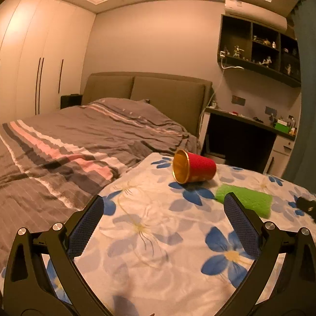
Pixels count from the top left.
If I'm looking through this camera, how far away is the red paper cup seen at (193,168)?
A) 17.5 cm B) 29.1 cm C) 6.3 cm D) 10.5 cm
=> B
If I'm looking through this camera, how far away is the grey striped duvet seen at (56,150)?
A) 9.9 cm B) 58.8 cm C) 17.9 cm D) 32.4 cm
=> B
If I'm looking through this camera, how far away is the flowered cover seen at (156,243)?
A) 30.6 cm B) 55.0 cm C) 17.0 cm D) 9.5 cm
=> C
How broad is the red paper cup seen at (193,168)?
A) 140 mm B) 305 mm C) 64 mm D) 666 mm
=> C
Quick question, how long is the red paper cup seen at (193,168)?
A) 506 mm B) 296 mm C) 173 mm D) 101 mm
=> D
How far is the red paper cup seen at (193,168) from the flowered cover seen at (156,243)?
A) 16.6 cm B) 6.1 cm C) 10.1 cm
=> A
